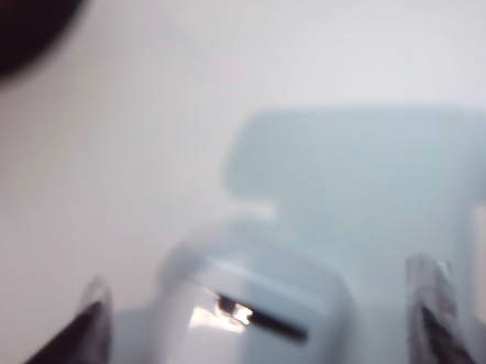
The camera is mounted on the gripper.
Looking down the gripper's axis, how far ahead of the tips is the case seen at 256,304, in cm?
about 2 cm
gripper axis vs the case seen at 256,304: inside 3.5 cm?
yes
